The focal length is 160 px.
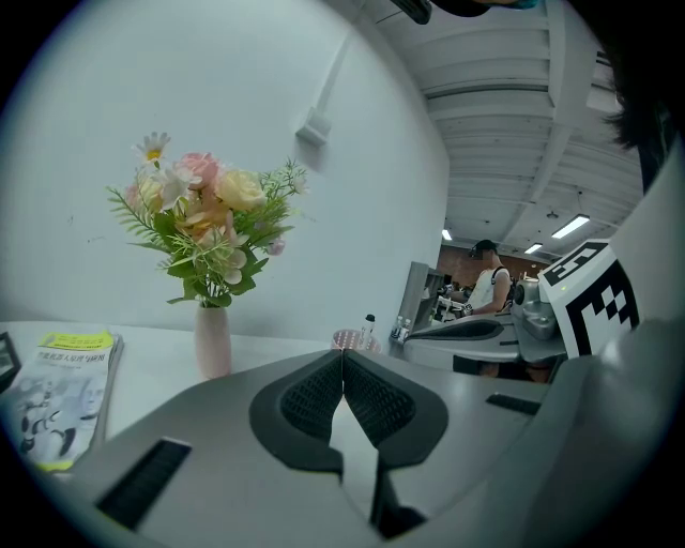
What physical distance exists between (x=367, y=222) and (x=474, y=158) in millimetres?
2344

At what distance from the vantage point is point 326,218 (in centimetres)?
52.5

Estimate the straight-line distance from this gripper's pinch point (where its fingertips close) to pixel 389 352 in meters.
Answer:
1.49

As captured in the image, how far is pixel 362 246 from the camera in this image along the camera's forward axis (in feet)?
2.29

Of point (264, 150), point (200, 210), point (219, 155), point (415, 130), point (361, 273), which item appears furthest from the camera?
point (415, 130)

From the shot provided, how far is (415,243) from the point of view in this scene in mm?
1201

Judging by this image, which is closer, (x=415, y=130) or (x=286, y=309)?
(x=286, y=309)

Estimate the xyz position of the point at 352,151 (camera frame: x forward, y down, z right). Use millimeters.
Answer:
(529, -464, 41)

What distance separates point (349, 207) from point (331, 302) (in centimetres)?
37.8

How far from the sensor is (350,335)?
0.997ft

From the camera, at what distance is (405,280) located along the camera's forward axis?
1207 millimetres

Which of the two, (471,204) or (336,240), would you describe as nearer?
(336,240)

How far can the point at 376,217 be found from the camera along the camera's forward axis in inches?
28.70

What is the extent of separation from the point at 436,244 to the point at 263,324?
1952mm

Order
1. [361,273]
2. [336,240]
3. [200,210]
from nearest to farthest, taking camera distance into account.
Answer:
[200,210] < [336,240] < [361,273]

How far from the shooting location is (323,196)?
492 millimetres

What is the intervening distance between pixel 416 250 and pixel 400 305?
472mm

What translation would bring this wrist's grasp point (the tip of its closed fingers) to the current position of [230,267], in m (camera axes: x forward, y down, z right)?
(0.013, -0.059, -0.104)

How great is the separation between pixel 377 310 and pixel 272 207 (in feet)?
2.94

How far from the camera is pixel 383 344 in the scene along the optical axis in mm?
1215

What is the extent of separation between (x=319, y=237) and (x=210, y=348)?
42.3 cm

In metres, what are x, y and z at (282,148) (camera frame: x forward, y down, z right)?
(0.354, -0.335, -0.160)

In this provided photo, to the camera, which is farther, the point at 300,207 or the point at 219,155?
the point at 300,207

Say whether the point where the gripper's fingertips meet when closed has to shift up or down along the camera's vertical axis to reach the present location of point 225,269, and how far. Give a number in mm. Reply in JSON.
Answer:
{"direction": "up", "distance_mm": 57}

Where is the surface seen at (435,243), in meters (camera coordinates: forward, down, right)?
(1.707, -0.347, 1.077)

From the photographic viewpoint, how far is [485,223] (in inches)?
126.07

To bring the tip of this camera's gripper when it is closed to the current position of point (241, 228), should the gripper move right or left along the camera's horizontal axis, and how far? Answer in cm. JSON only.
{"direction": "left", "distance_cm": 12.6}
